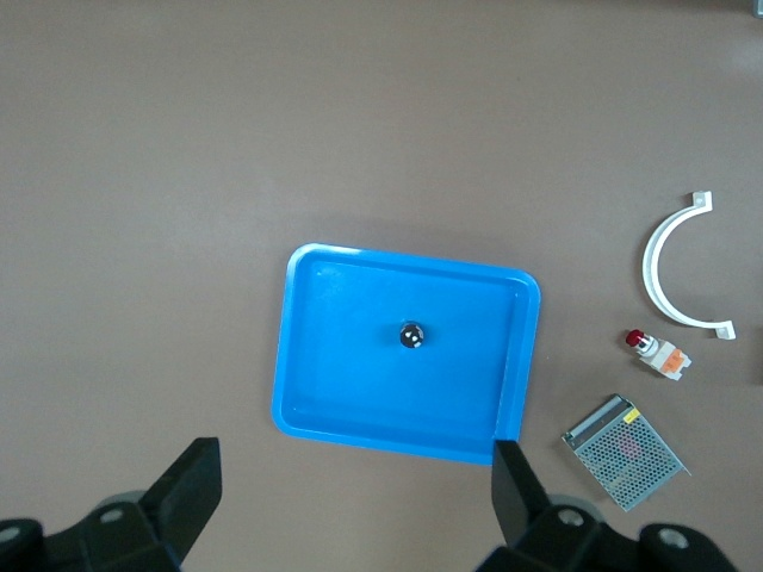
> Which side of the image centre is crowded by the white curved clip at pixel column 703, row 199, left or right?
right
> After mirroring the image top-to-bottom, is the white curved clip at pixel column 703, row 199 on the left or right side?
right
